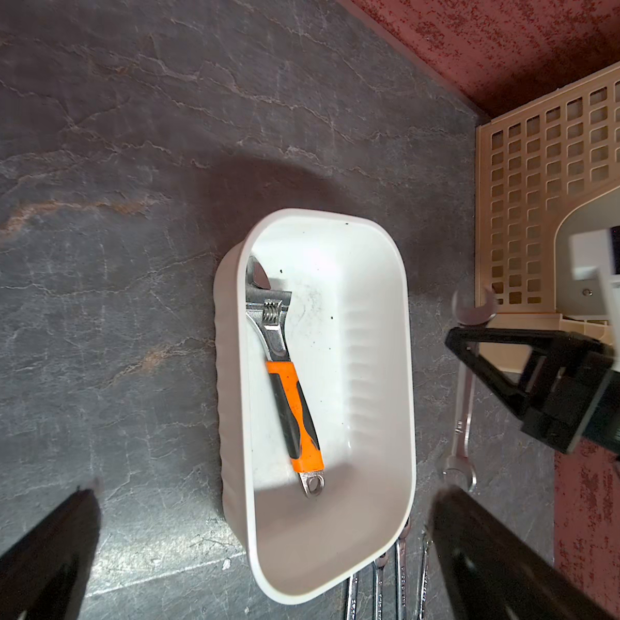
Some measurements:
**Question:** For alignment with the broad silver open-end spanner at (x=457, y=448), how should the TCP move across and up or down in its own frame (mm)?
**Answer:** 242 mm right, then 257 mm down

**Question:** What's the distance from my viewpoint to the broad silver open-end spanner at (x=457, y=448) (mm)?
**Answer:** 436 mm

